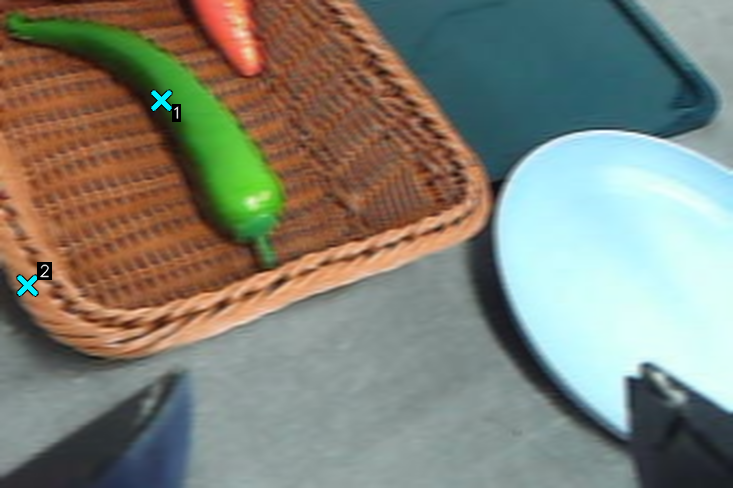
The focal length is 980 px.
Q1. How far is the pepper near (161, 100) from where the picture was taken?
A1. Approximately 43 cm.

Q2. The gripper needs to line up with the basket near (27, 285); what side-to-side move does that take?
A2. Left by 13 cm.

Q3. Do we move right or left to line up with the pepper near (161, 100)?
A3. Left.

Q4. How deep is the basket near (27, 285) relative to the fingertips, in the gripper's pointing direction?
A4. Approximately 18 cm.

